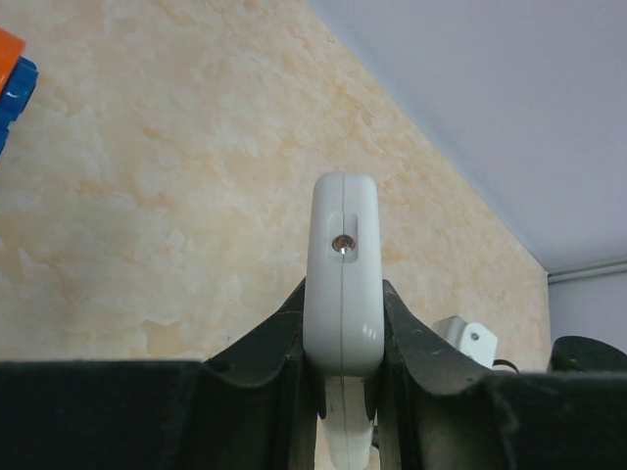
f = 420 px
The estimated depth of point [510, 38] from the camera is 54.9 cm.
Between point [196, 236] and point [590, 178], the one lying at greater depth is point [590, 178].
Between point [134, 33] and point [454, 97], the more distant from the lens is point [454, 97].
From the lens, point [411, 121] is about 67.5 cm away.
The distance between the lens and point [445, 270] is 63.4 cm.
